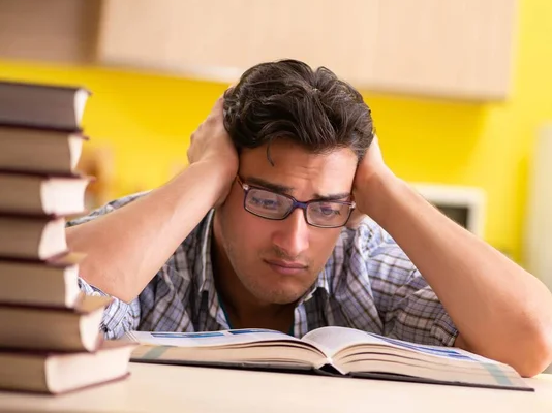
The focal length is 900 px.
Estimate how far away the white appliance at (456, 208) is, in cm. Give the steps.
Opposite edges: (410, 182), (483, 232)
Real span ≈ 38.8 cm
Span in pixels = √((483 - 410)² + (232 - 182)²) = 88 px
Depth = focal length × real span / span in pixels = 900 × 38.8 / 88 = 396.8 cm
